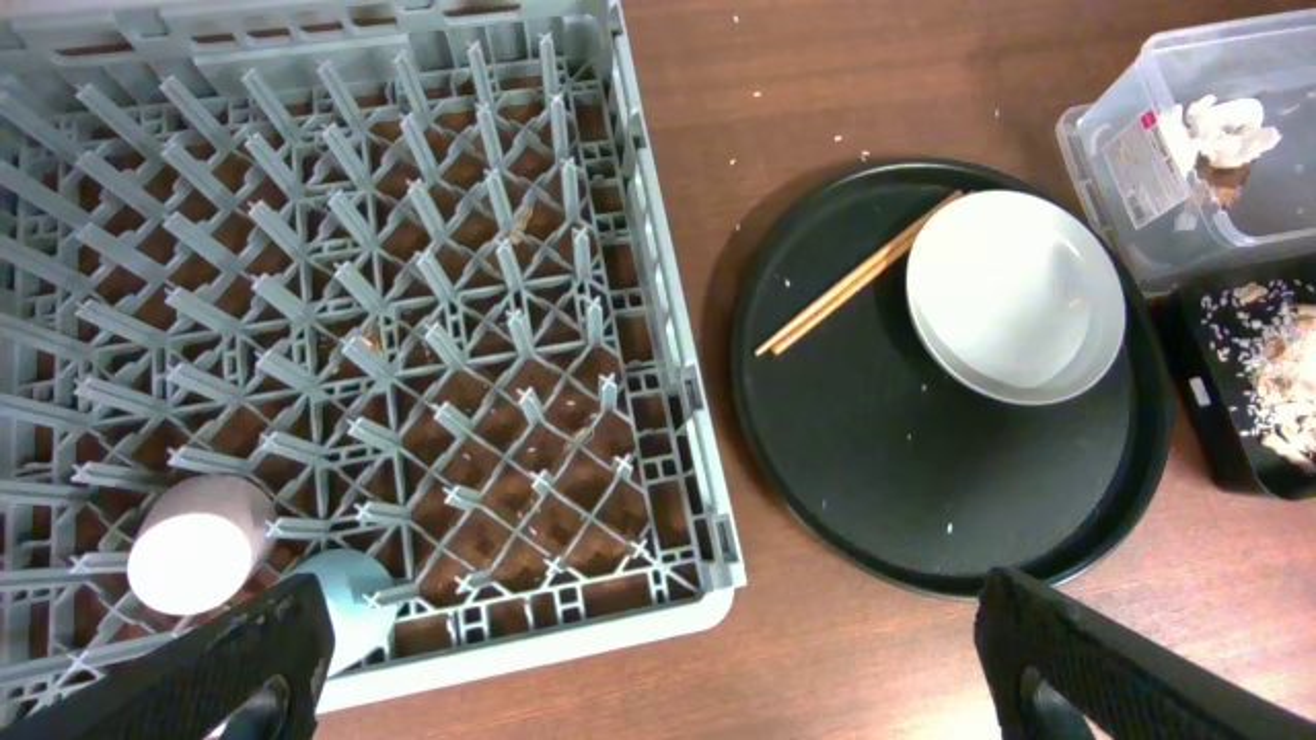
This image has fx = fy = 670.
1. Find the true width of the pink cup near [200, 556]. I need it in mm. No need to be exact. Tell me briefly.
The width across the pink cup near [200, 556] works out to 72 millimetres.
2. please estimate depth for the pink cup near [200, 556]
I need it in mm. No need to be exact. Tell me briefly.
The pink cup near [200, 556] sits 369 millimetres from the camera.
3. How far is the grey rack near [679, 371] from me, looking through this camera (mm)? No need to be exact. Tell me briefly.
From the lens, the grey rack near [679, 371] is about 448 millimetres away.
